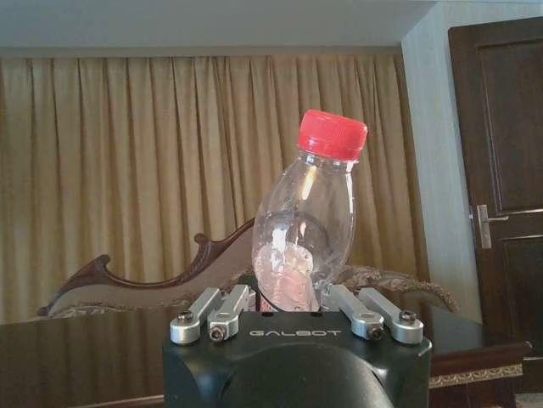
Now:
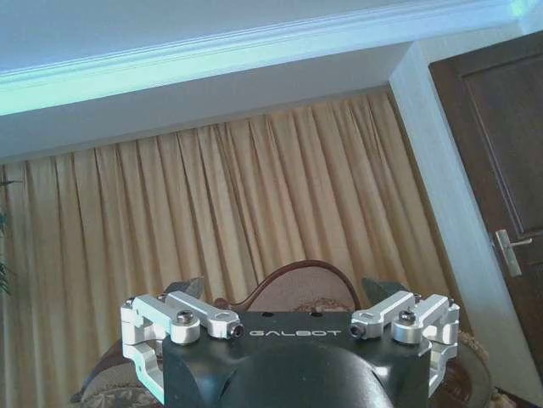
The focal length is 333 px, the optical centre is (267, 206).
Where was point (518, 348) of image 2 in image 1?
[471, 312]
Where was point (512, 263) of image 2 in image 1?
[486, 236]
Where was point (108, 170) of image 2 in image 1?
[92, 85]
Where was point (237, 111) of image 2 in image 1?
[241, 46]
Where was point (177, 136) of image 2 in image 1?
[172, 62]
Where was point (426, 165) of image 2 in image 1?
[421, 134]
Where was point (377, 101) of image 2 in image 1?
[383, 64]
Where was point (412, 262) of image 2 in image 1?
[387, 228]
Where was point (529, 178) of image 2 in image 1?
[518, 160]
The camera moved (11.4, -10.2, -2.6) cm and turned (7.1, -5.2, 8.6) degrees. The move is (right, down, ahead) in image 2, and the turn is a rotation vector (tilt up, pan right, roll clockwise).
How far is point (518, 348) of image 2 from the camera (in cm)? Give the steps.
In image 1: (471, 312)
Lens distortion: small
Without the rotation = (471, 312) rotated by (-7.1, 5.2, -8.6) degrees = (545, 330)
Shift in x = 545 - 518 = 27 px
Pixels from centre = 545 - 267 = 278 px
Depth = (focal length × move right - pixels from centre × move ahead) / shift = (333 × 11.4 - 278 × (-2.6)) / 27 = (3796.2 - (-722.8)) / 27 = 4519 / 27 = 167.4 cm
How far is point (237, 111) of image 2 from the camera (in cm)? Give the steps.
In image 1: (241, 46)
Lens distortion: small
Without the rotation = (241, 46) rotated by (-7.1, 5.2, -8.6) degrees = (252, 98)
Shift in x = 252 - 237 = 15 px
Pixels from centre = 252 - 267 = -15 px
Depth = (focal length × move right - pixels from centre × move ahead) / shift = (333 × 11.4 - (-15) × (-2.6)) / 15 = (3796.2 - 39) / 15 = 3757.2 / 15 = 250.5 cm
